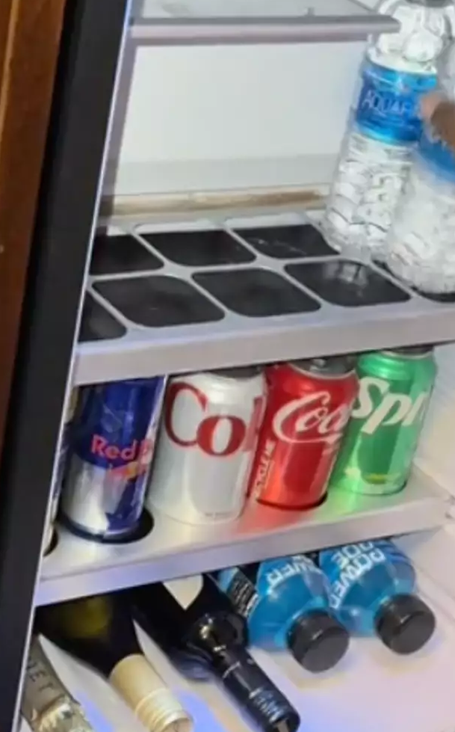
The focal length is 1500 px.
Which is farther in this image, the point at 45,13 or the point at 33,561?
the point at 33,561

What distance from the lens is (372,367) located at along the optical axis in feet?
4.22

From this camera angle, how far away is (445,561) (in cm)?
140

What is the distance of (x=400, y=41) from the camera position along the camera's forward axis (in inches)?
47.3

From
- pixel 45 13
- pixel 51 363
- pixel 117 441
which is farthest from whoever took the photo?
pixel 117 441

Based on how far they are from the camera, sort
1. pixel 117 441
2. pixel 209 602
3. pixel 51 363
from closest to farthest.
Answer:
pixel 51 363 → pixel 117 441 → pixel 209 602

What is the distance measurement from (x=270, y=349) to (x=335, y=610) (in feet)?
1.24

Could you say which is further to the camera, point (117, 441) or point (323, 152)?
point (323, 152)

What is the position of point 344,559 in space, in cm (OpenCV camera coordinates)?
(10, 17, 138)

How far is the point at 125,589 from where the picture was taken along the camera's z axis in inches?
49.8

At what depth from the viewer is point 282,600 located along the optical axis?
1.33m

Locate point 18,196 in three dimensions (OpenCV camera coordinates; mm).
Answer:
(-101, -82, 720)

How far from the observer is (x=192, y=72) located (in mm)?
1235

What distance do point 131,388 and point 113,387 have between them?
0.01 m

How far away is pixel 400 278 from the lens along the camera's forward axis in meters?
1.22

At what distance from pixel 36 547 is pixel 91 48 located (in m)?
0.30

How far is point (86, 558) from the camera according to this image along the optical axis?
111 cm

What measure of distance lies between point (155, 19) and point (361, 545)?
580 millimetres

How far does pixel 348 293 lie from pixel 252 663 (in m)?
0.32

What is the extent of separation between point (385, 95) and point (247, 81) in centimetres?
14

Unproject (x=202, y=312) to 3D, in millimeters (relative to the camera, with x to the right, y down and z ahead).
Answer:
(-18, -39, 1090)

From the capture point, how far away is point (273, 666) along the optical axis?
4.45 ft

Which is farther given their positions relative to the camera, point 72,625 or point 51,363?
point 72,625
